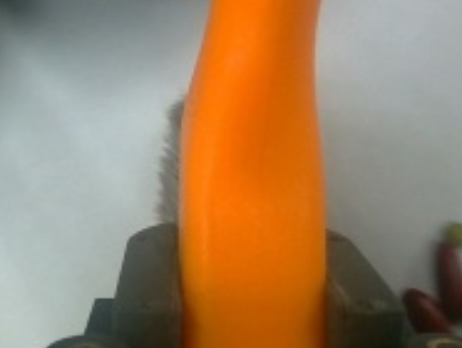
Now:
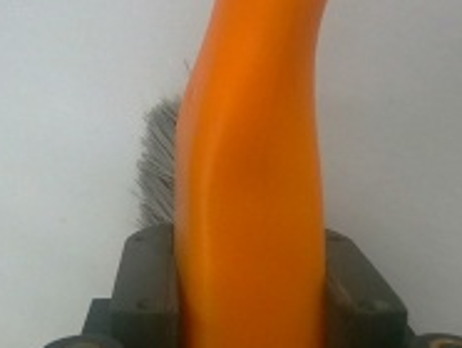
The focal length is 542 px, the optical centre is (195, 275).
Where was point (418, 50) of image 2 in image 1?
out of view
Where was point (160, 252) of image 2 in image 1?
on the gripper
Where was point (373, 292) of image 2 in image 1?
on the gripper
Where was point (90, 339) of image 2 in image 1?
on the gripper
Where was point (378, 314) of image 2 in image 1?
on the gripper
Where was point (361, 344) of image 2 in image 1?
on the gripper
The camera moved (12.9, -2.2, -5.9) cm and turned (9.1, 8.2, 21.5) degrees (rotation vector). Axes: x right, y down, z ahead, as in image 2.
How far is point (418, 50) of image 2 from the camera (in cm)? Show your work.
Match in image 1: out of view, so can't triangulate
Depth by eye ≈ 12.4 cm
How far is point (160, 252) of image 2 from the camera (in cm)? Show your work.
Match in image 1: it moves with the camera, so can't triangulate
Depth by eye ≈ 9.8 cm
